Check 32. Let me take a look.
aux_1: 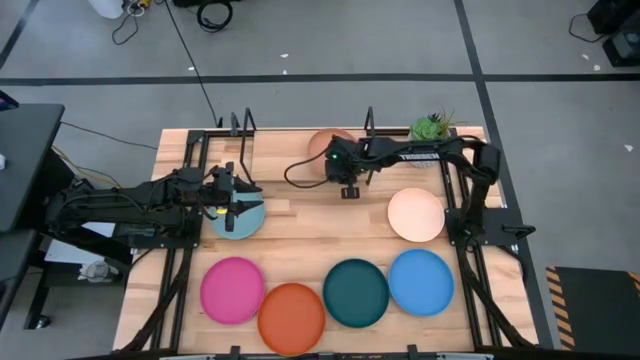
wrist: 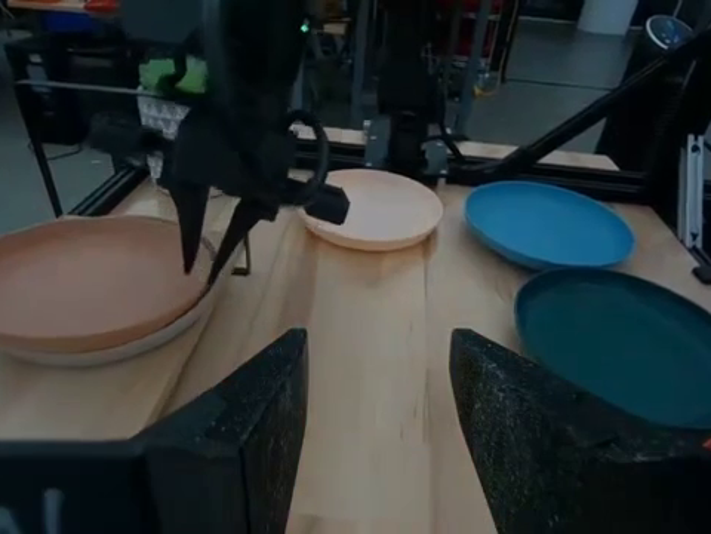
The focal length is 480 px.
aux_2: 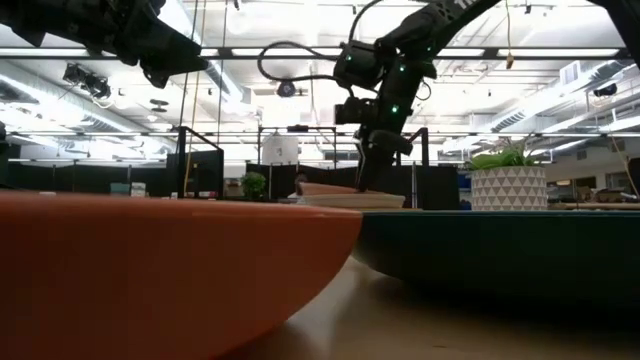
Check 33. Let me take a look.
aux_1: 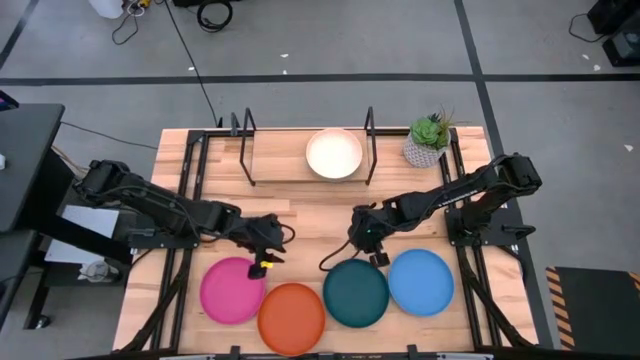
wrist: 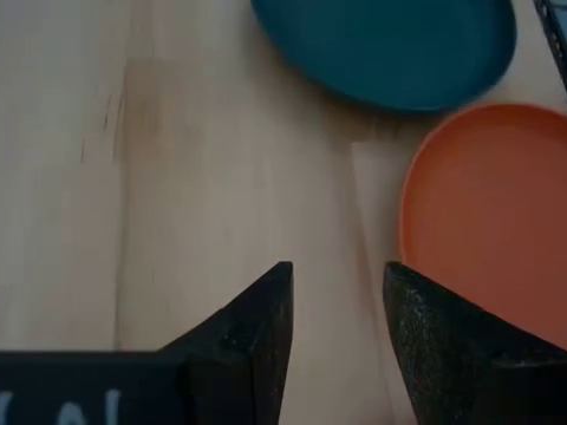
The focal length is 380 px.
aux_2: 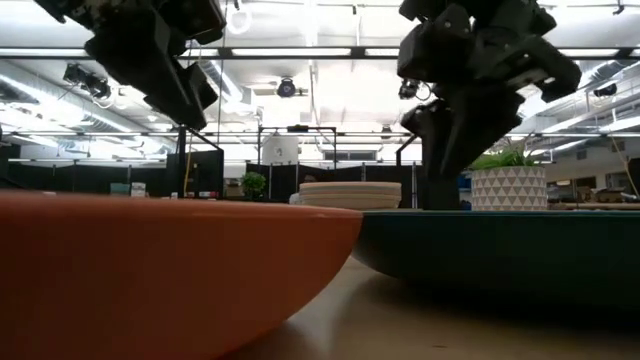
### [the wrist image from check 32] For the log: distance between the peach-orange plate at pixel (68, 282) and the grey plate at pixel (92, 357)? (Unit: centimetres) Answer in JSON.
{"answer_cm": 12.3}

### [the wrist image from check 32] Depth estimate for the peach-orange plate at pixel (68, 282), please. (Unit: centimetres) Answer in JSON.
{"answer_cm": 40.1}

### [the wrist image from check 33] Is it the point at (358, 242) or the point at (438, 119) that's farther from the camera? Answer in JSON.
{"answer": "point at (438, 119)"}

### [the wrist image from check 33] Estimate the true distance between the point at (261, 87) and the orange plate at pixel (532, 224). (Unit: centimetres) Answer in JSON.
{"answer_cm": 20.8}

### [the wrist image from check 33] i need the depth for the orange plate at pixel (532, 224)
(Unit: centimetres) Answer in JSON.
{"answer_cm": 25.1}

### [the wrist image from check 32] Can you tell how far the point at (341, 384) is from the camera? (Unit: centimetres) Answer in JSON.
{"answer_cm": 39.2}

